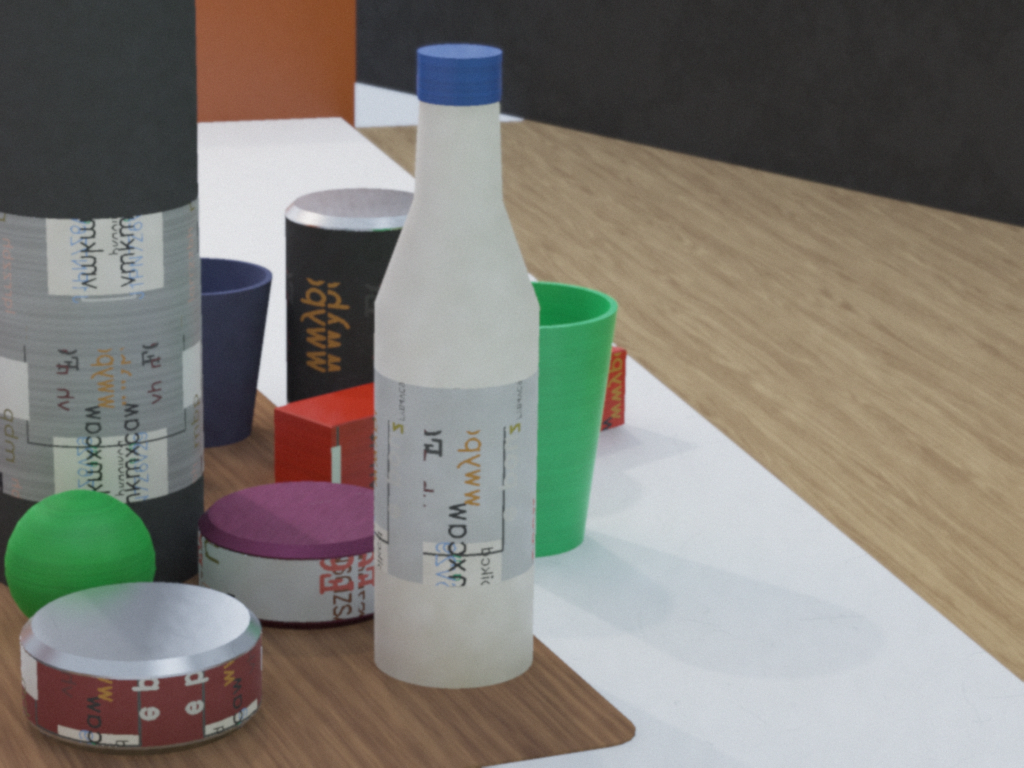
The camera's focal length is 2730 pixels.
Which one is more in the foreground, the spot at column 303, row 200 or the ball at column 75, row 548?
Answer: the ball at column 75, row 548
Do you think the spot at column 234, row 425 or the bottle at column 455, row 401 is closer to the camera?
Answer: the bottle at column 455, row 401
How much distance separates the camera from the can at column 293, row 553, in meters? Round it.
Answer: ~1.05 m
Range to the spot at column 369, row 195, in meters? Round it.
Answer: ~1.30 m
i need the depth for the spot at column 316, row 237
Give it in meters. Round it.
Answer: ~1.26 m
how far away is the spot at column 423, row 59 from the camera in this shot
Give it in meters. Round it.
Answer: ~0.96 m
